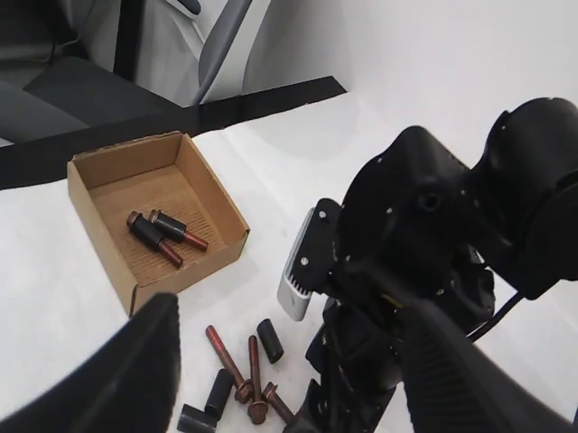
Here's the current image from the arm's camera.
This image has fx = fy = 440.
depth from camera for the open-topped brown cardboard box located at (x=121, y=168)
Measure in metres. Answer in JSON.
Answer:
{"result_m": 0.478}
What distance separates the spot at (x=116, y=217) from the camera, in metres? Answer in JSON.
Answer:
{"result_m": 0.454}
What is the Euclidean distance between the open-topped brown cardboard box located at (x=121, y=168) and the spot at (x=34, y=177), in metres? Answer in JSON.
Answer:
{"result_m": 0.084}
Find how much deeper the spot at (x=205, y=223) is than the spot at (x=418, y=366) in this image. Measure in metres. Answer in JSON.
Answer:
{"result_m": 0.373}
